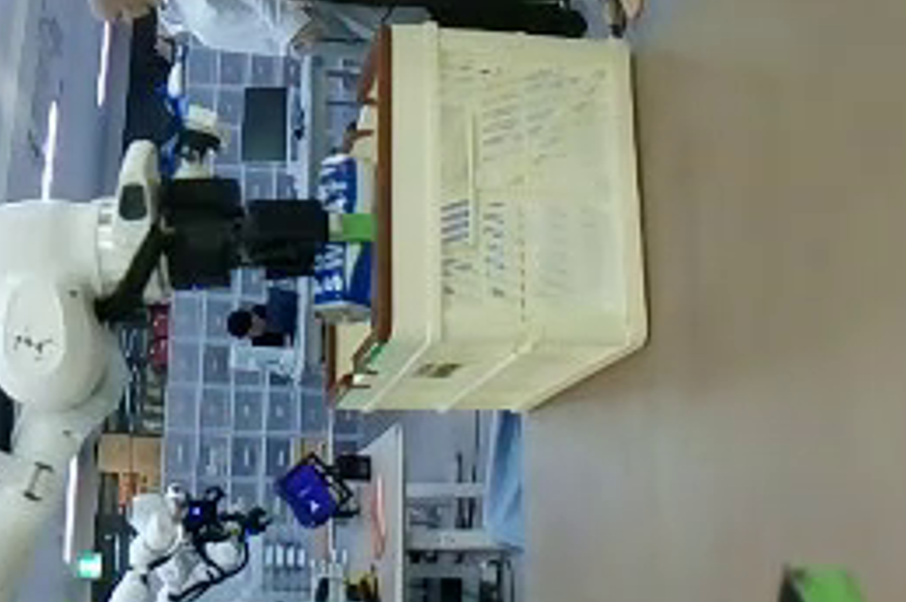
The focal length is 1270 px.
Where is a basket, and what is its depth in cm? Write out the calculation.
Location: (508, 236)
Endpoints: (389, 216), (639, 239)
Apparent size = √((639 − 389)² + (239 − 216)²) = 251 px
Actual size ≈ 19.4 cm
Depth = focal length × actual size / apparent size = 1270 × 19.4 / 251 = 98.2 cm
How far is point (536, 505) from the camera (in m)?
1.22
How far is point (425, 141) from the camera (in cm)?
93.6
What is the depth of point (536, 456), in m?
1.23
